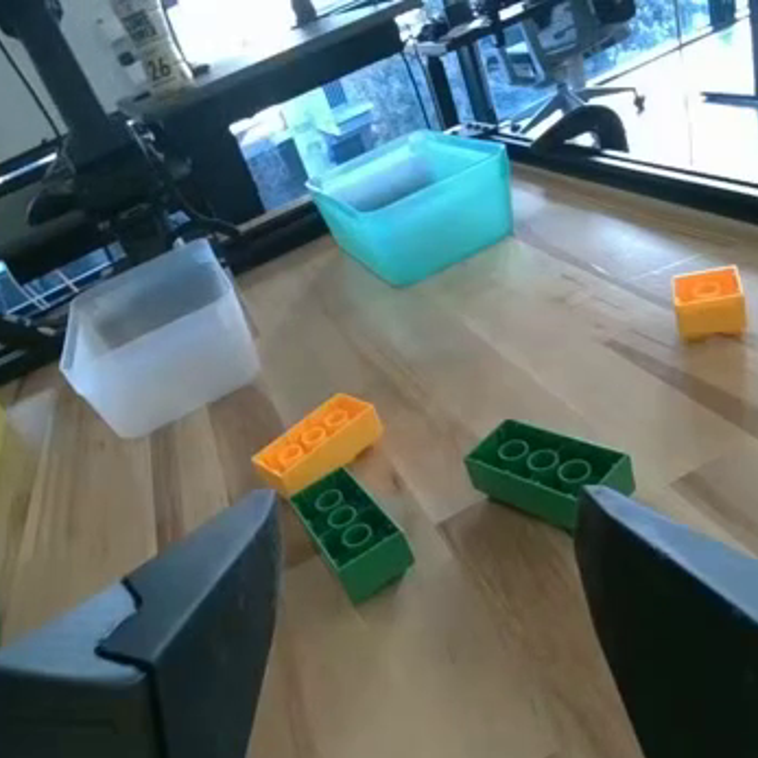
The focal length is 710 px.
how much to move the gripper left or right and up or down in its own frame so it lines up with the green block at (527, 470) right 57 millimeters / down 80 millimeters
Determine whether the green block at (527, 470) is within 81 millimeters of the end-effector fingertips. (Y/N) N
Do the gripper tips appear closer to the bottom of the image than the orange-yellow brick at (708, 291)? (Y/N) Y
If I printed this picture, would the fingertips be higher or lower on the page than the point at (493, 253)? lower
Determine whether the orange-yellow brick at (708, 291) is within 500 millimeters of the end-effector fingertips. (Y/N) Y
